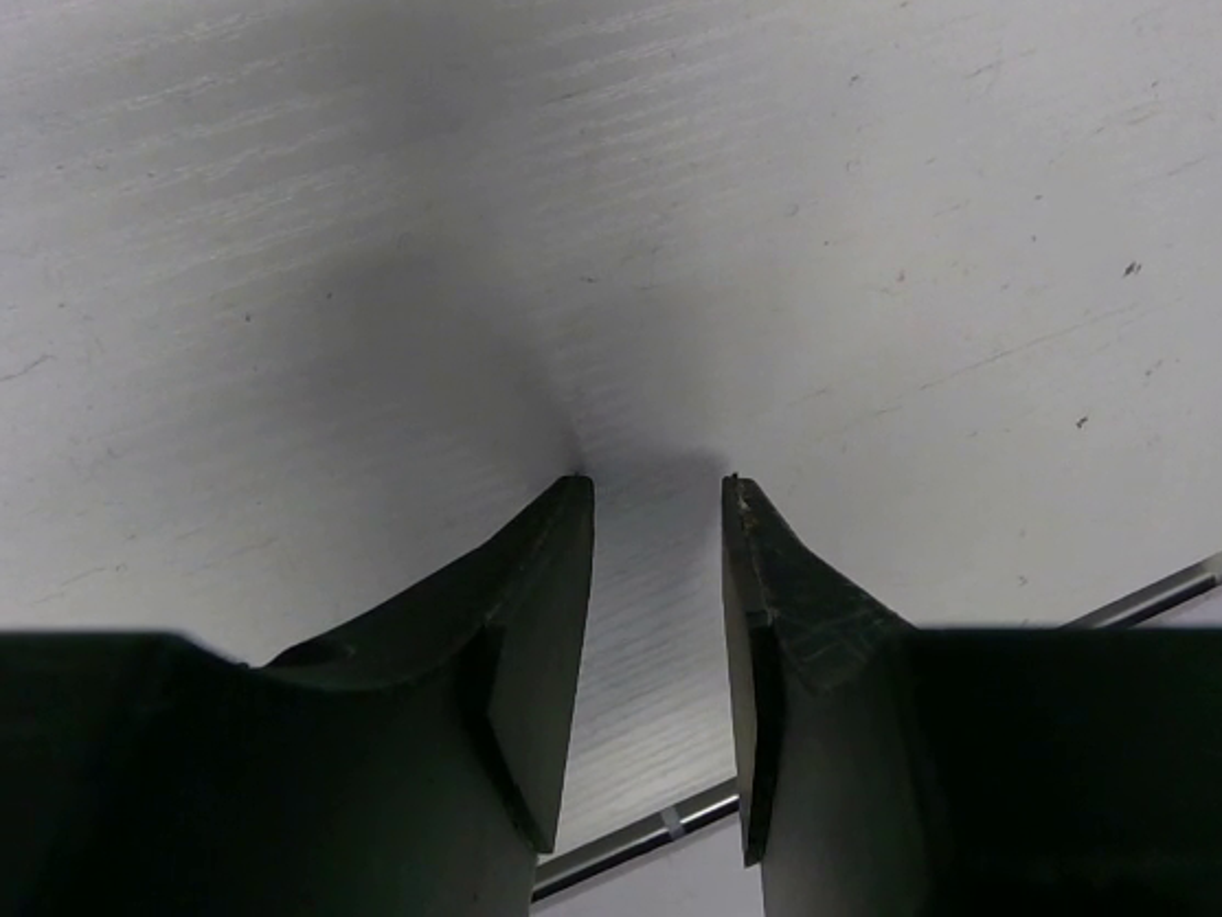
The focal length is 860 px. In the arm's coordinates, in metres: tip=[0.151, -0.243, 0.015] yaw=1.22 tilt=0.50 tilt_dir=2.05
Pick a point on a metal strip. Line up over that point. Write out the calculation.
Metal strip: pixel (705, 808)
Spot straight below the gripper: (644, 477)
Gap right in the picture ~ 0.013 m
Gap up in the picture ~ -0.105 m
Picture right, in the arm's axes = (cos(yaw), sin(yaw)) = (cos(1.22), sin(1.22)) = (0.344, 0.939)
Picture up, in the arm's axes = (-sin(yaw), cos(yaw)) = (-0.939, 0.344)
Move = gap right * picture right + gap up * picture up = 0.013 * (0.344, 0.939) + (-0.105) * (-0.939, 0.344) = (0.103, -0.024) m
New position = tip + move = (0.151, -0.243) + (0.103, -0.024) = (0.254, -0.267) m
Distance to move = sqrt(0.103**2 + (-0.024)**2) = 0.106 m
Already lined up (within 0.02 m)? 0.106 >= 0.02, so no
